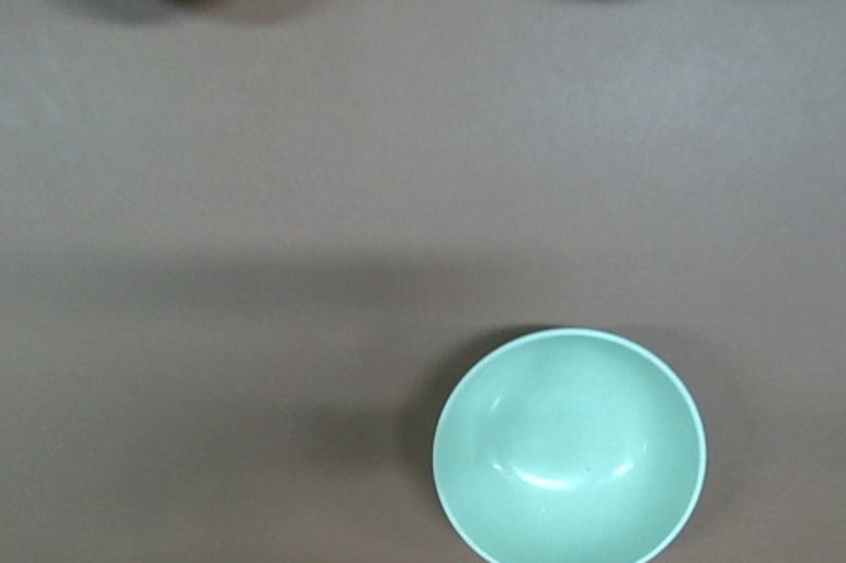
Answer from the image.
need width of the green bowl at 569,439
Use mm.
about 134 millimeters
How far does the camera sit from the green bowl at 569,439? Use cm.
about 39.6 centimeters
